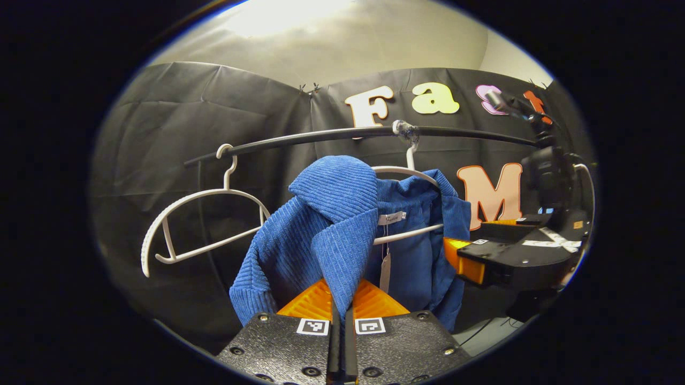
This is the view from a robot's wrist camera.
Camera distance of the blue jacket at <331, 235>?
Its depth is about 115 mm.
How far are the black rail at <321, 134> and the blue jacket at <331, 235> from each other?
Around 173 mm.
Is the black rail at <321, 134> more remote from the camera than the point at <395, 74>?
No.
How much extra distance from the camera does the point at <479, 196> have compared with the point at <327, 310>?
Roughly 421 mm farther from the camera.
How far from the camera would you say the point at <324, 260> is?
It's 111 mm away.
